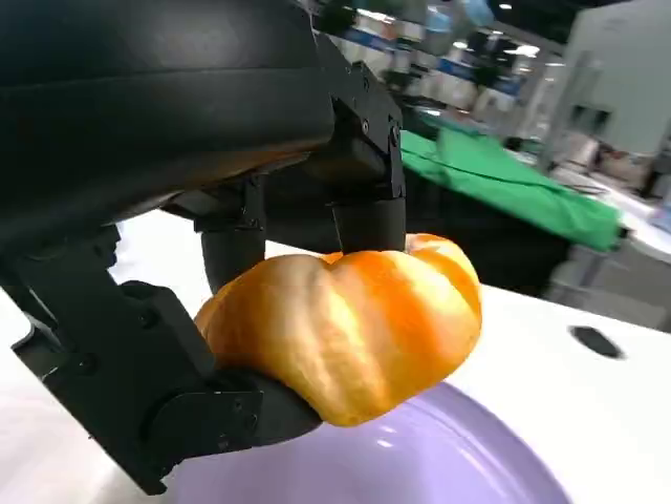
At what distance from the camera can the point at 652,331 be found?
0.551 m

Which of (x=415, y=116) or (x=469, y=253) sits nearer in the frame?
(x=469, y=253)

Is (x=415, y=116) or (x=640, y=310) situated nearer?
(x=640, y=310)

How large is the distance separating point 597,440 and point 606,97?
106.3 cm

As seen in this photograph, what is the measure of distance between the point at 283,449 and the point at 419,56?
41.98 inches

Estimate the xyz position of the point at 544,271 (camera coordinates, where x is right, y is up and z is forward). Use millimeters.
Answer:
(361, -32, 729)

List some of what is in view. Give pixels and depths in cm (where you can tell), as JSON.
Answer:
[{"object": "plate", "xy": [450, 461], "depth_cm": 24.0}, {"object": "bread", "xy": [345, 326]}]

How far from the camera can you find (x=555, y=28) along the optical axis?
487.8 cm

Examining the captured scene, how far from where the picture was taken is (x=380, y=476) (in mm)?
221

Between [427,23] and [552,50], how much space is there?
4997 millimetres

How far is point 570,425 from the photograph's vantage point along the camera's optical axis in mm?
316

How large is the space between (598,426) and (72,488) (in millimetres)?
355

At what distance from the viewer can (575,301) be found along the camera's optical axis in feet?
2.503

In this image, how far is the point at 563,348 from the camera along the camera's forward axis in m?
0.430

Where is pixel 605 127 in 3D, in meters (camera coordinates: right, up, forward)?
(0.691, 0.331, 1.069)

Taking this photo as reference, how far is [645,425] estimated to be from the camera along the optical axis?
34.4cm

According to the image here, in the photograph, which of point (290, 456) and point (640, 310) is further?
point (640, 310)

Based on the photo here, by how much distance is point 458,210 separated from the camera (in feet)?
2.284
